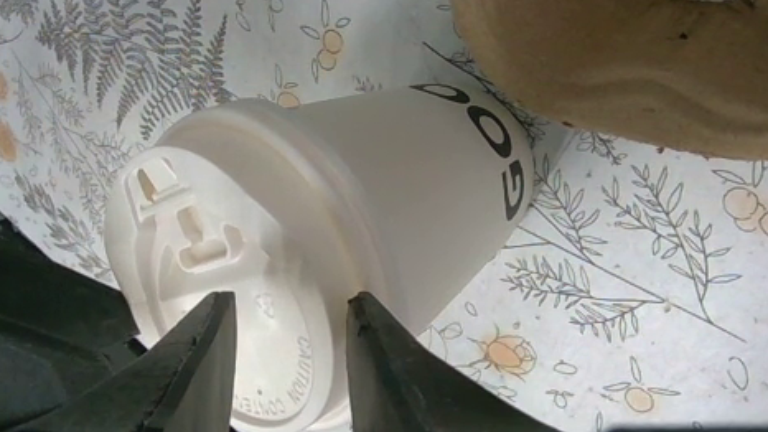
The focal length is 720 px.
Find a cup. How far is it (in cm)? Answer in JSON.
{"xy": [309, 205], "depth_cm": 15.1}
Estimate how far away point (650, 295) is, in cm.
22.9
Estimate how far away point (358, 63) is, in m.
0.274
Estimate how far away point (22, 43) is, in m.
0.426
